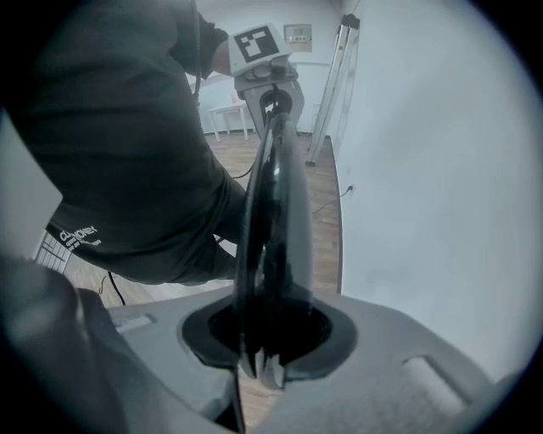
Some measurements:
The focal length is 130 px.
camera depth of the spot at pixel (385, 186) (cm): 50.1
the spot at pixel (340, 124) distance from viewpoint (cm): 144.6
the spot at pixel (378, 157) vs the spot at pixel (358, 130) farther: spot at pixel (358, 130)
